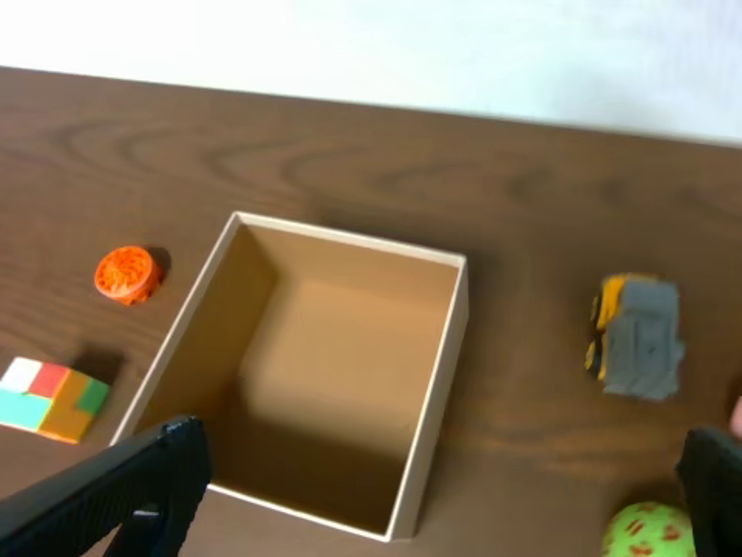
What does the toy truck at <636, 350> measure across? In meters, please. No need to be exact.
around 0.07 m

